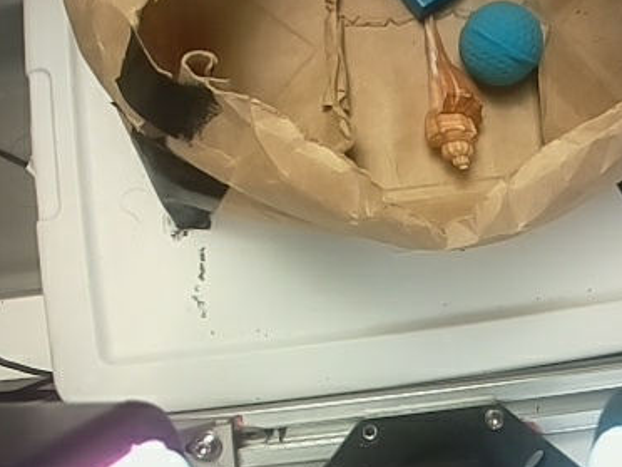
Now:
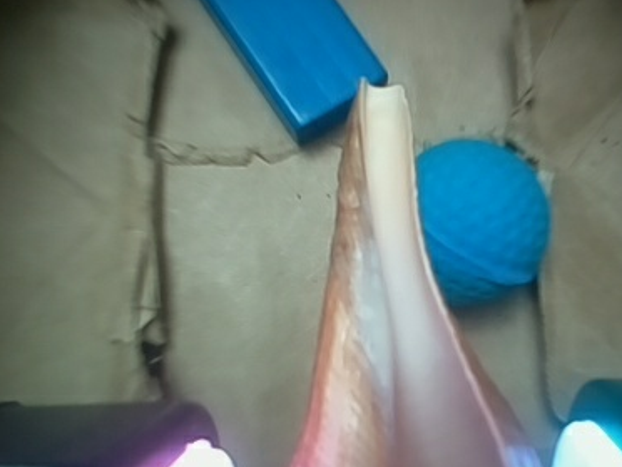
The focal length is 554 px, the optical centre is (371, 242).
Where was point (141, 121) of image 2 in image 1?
[333, 2]
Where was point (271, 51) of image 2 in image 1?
out of view
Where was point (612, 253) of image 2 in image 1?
[580, 70]
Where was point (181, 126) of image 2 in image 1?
[351, 7]
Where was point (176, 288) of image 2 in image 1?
[352, 88]
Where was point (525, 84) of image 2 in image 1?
out of view
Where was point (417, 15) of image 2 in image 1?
out of view
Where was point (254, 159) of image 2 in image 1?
[390, 23]
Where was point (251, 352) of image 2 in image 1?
[391, 119]
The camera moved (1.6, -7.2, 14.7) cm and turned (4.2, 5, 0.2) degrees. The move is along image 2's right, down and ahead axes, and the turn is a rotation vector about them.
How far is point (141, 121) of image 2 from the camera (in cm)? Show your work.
Same point in image 1: (333, 2)
Lens distortion: small
With the camera's turn undone = (333, 2) rotated by (-4.2, -5, -0.2) degrees = (285, 47)
Shift in x = 285 - 141 = 144 px
Pixels from centre = 285 - 371 = -86 px
Depth = (focal length * move right - pixels from centre * move ahead) / shift = (554 * 1.6 - (-86) * 14.7) / 144 = (886.4 - (-1264.2)) / 144 = 2150.6 / 144 = 14.9 cm
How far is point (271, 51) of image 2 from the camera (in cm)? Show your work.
Same point in image 1: out of view, so can't triangulate
Depth by eye: about 14.3 cm
